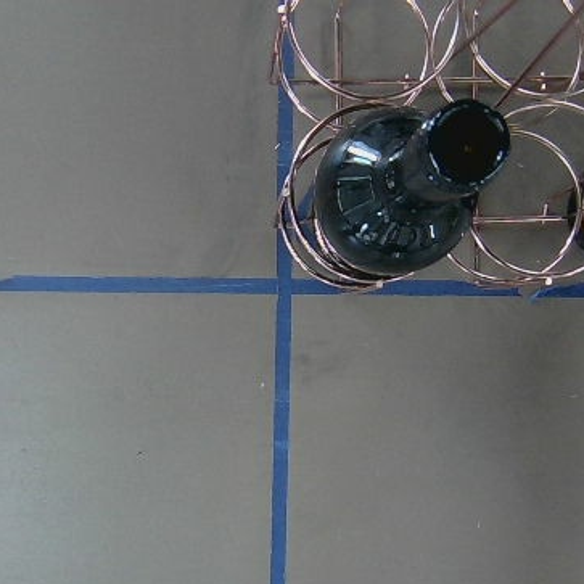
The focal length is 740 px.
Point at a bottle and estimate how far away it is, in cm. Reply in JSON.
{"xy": [404, 172], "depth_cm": 26.0}
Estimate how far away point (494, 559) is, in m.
0.500
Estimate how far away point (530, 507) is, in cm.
49.7
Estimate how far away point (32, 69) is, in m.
0.465
